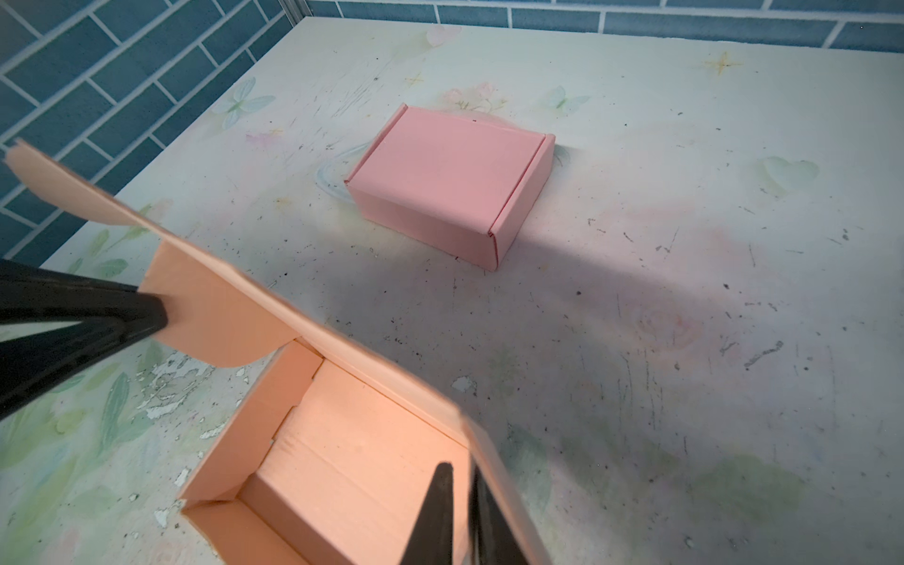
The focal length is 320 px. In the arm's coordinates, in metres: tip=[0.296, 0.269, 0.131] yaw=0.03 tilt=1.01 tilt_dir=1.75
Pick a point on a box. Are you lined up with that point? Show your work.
Box: pixel (447, 179)
Going straight down, the gripper lands at: (503, 485)
Offset right in the picture ≈ -0.023 m
Offset up in the picture ≈ 0.203 m
Picture right, in the arm's axes = (cos(yaw), sin(yaw)) = (cos(0.03), sin(0.03)) = (1.000, 0.030)
Picture up, in the arm's axes = (-sin(yaw), cos(yaw)) = (-0.030, 1.000)
Move = offset right × picture right + offset up × picture up = -0.023 × (1.000, 0.030) + 0.203 × (-0.030, 1.000) = (-0.029, 0.202) m
Goal = tip + move = (0.296, 0.269) + (-0.029, 0.202) = (0.267, 0.471) m
Distance to move = √((-0.029)² + 0.202²) = 0.204 m
Lined up (within 0.02 m)? 0.204 ≥ 0.02, so no
